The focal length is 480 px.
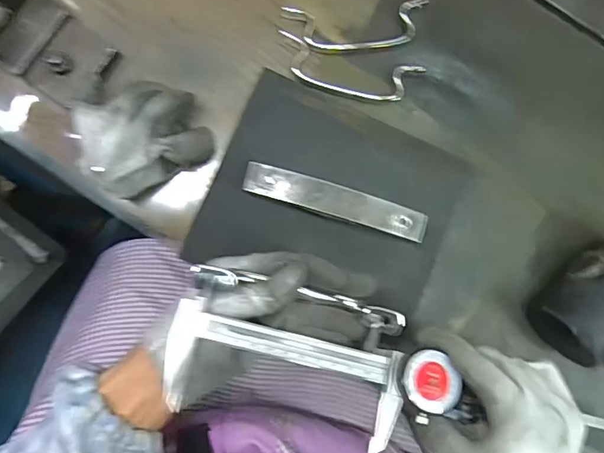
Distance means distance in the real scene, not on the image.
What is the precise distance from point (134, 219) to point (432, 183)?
261 millimetres

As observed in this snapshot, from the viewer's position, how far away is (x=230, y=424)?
1.326ft

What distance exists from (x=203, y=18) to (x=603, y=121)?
39.1 cm

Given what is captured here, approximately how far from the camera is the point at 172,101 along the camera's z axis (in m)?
0.364

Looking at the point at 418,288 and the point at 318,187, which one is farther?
the point at 418,288

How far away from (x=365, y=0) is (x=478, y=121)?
6.01 inches

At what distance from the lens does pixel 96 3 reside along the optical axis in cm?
41.2

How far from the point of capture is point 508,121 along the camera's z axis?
427 millimetres

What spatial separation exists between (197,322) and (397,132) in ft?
0.805

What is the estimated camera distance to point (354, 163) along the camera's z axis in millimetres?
420

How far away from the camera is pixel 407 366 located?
283mm

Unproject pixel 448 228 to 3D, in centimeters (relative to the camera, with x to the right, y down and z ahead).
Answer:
(13.6, 0.2, 42.8)

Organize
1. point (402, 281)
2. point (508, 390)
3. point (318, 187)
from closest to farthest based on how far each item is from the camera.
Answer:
point (508, 390)
point (318, 187)
point (402, 281)

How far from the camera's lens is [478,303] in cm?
42.9

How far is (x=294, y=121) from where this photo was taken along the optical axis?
41.8 centimetres

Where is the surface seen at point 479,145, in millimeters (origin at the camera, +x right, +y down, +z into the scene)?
(164, -75, 427)

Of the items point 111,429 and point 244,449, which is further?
point 244,449

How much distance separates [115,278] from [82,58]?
239 mm

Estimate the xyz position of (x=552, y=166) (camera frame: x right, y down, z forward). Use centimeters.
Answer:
(24.0, -5.8, 43.8)

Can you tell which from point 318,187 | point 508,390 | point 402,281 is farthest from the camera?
point 402,281

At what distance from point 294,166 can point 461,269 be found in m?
0.178

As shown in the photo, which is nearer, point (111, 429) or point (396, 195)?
point (111, 429)

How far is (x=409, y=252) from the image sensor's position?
412 mm
